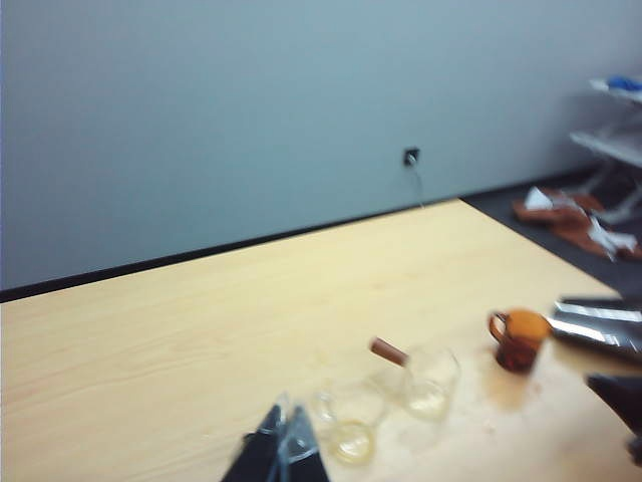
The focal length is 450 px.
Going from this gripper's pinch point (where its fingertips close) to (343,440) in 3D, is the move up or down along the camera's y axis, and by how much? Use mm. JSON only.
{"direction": "down", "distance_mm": 170}

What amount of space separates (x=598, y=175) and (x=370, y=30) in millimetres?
1814

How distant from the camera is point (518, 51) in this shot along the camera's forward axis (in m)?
2.367

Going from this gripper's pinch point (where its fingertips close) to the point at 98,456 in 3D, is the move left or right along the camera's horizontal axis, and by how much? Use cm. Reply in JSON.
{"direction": "left", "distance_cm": 22.0}

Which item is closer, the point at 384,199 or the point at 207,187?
the point at 207,187

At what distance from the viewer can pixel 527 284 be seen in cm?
74.6

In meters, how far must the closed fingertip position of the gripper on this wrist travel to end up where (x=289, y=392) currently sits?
0.460

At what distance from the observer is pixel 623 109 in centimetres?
293.8

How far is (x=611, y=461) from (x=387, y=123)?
6.424 feet

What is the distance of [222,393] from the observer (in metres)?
0.527

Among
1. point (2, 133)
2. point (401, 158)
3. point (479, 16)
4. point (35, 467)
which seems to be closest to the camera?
point (35, 467)

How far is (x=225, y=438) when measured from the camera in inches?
18.78

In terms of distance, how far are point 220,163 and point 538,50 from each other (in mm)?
1785

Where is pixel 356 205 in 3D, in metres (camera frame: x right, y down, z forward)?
(0.145, -0.198, 2.434)

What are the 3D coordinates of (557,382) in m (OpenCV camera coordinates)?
(0.282, 0.173, 0.567)

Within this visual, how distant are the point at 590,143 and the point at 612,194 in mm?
513

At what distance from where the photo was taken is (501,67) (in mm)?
2375

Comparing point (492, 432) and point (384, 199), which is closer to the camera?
point (492, 432)

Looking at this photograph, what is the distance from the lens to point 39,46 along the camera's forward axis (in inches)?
53.78

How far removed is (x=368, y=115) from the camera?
216.1 centimetres

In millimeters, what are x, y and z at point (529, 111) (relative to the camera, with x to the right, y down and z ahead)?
(1148, -750, 2636)

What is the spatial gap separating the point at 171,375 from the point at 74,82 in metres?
1.296

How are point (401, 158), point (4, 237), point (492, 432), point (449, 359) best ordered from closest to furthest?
point (492, 432), point (449, 359), point (4, 237), point (401, 158)

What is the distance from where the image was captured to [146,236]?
1.890 meters

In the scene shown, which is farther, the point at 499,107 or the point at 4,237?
the point at 499,107

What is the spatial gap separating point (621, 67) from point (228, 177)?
2510 millimetres

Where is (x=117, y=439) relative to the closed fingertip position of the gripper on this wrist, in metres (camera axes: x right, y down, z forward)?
(-0.208, 0.164, 0.375)
